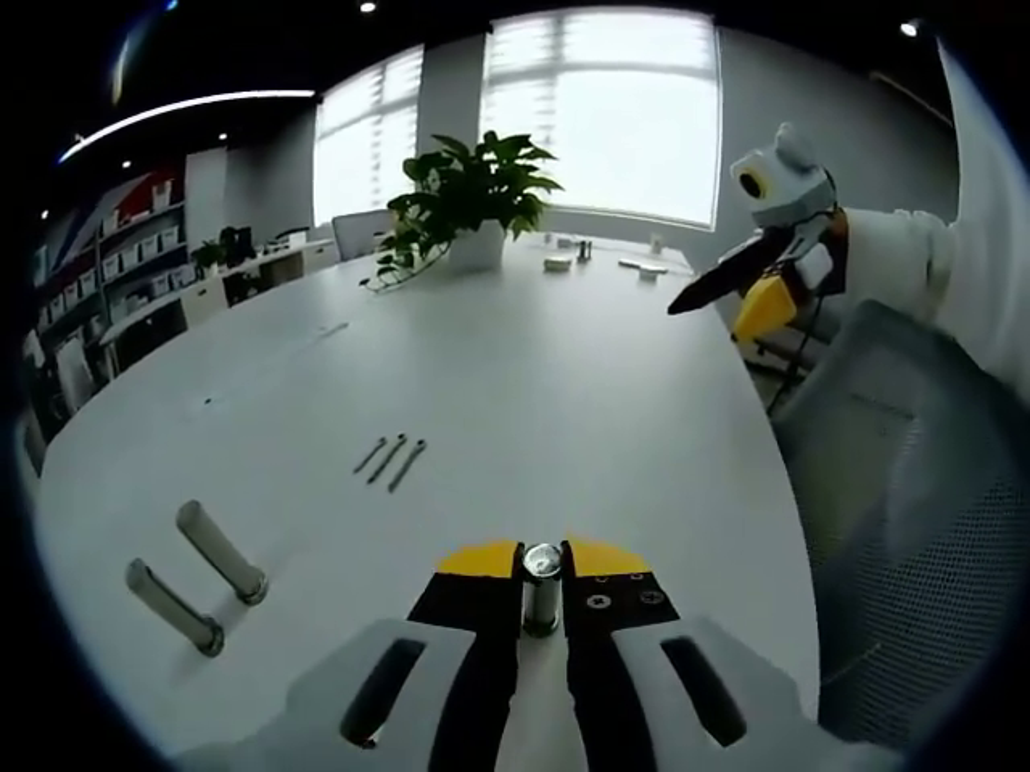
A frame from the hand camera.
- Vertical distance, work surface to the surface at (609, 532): 0 cm
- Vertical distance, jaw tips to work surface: 5 cm
